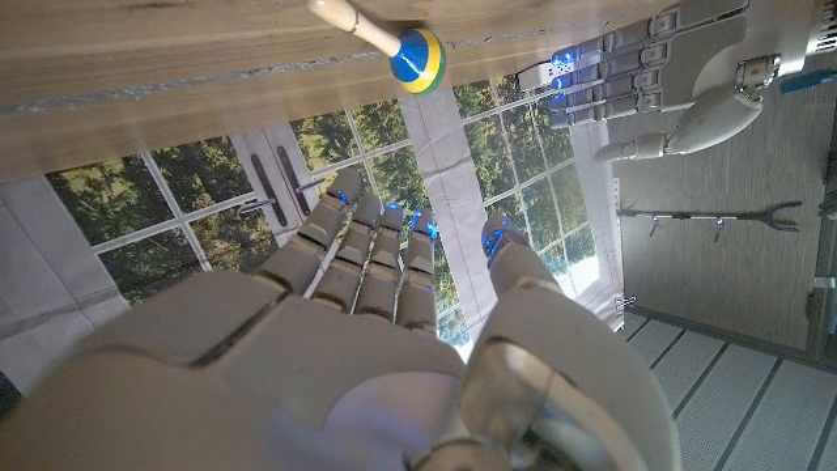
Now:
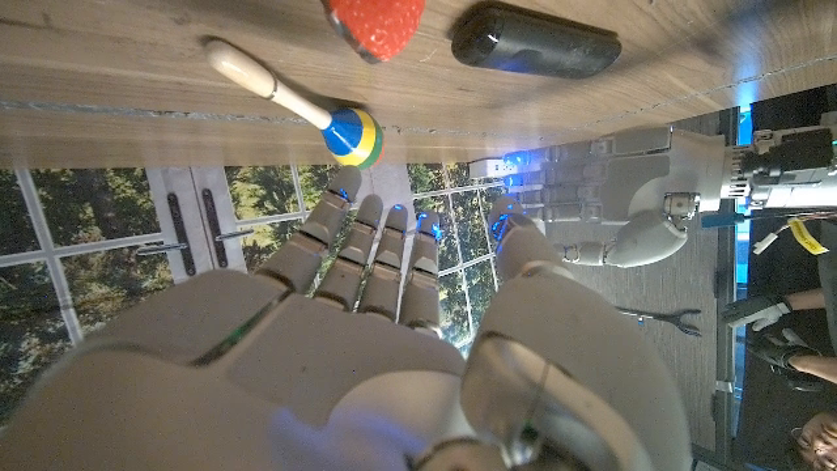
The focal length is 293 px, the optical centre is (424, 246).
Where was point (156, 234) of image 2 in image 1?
[250, 193]
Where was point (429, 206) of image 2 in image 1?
[480, 129]
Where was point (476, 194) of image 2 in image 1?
[528, 107]
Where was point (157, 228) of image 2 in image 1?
[250, 187]
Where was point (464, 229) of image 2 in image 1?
[518, 149]
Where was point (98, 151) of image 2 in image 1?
[198, 123]
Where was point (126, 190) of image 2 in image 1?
[219, 158]
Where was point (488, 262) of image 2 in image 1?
[546, 180]
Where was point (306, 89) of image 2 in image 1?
[376, 16]
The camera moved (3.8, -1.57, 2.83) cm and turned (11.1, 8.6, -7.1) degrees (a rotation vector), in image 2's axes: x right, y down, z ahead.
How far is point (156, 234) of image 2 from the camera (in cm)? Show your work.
Same point in image 1: (250, 193)
Lens distortion: small
Without the rotation = (250, 193) rotated by (-11.1, -8.6, 7.1) degrees = (195, 222)
Disparity in x = 195 − 156 = 39 px
Pixels from centre = 195 − 424 = -229 px
Depth = (focal length × move right − pixels from centre × move ahead) ÷ disparity = (293 × 3.8 − (-229) × 2.83) ÷ 39 = (1113.4 − (-648.07)) ÷ 39 = 1761.47 ÷ 39 = 45.2 cm
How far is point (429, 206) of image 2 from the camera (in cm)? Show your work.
Same point in image 1: (480, 129)
Lens distortion: small, but non-square pixels can throw off triangulation
Depth by eye ≈ 77.9 cm
